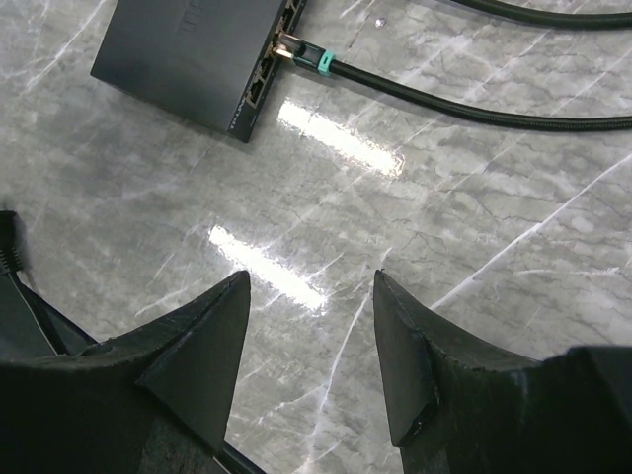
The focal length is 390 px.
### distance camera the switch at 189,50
Close to 21.4 centimeters.

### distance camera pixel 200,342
Close to 9.3 centimeters.

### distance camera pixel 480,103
Close to 20.3 centimeters.

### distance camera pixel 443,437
Close to 6.5 centimeters.

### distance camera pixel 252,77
Close to 20.6 centimeters.

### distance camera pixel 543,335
Close to 19.2 centimeters.

